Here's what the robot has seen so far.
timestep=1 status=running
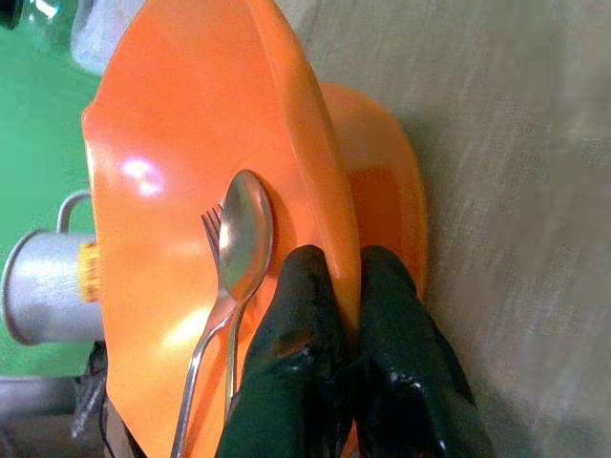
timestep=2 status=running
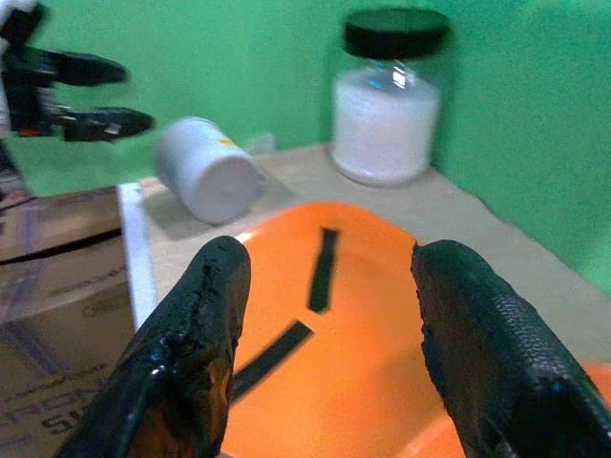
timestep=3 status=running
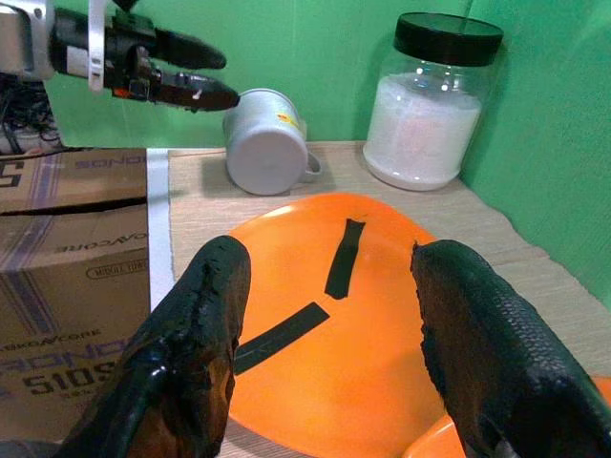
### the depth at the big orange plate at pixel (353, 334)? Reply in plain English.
The camera is 26.9cm from the big orange plate at pixel (353, 334).

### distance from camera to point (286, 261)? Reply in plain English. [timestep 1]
I'd estimate 8.2cm.

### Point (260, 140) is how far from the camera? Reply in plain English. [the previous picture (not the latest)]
47.6cm, roughly.

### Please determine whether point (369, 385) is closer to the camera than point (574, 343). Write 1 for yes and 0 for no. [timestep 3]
1

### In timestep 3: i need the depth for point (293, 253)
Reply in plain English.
Roughly 32.9cm.

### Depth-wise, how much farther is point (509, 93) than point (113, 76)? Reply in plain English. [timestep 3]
9.2cm.

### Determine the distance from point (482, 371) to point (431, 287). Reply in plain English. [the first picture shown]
About 2.8cm.

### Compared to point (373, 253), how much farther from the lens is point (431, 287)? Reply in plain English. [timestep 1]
Depth difference is 4.3cm.

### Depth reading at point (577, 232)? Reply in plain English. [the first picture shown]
Around 9.8cm.

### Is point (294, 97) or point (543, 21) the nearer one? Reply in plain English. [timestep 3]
Pretty sure it's point (543, 21).

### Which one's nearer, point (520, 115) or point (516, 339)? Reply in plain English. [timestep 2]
Looks like point (516, 339).

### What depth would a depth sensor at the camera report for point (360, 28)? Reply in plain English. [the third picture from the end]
Estimated at 18.0cm.

